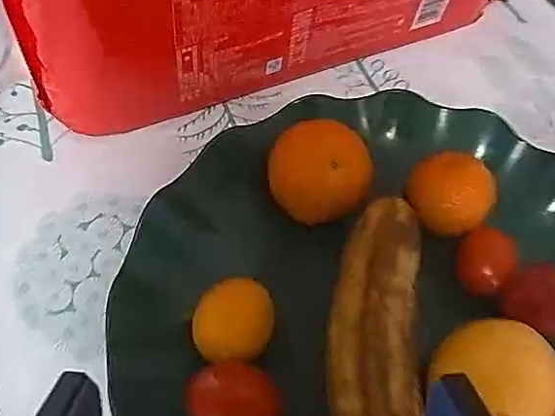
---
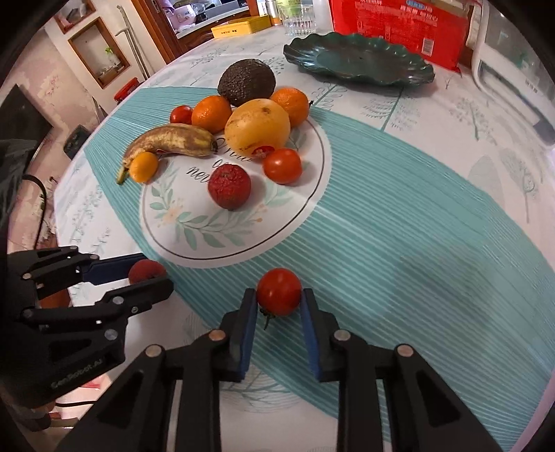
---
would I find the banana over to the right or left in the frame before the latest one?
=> right
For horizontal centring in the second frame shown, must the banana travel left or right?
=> right
